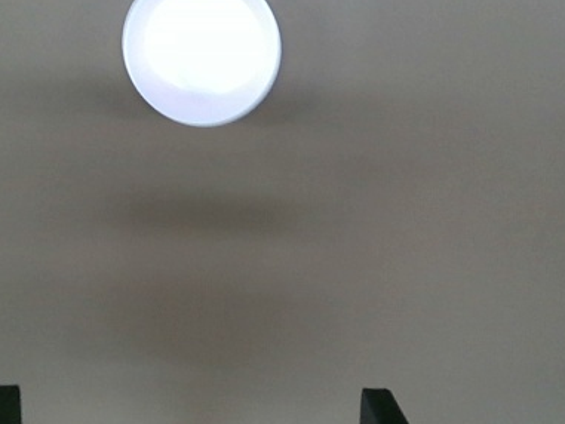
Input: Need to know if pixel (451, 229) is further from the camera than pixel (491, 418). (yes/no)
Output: no
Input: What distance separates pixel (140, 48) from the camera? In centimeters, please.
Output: approx. 45.8 centimetres
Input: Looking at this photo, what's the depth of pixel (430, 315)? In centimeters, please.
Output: approx. 58.3 centimetres
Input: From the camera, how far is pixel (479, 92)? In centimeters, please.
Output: approx. 50.9 centimetres
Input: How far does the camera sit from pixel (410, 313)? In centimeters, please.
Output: approx. 58.1 centimetres
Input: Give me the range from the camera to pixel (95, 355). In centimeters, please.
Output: approx. 57.3 centimetres
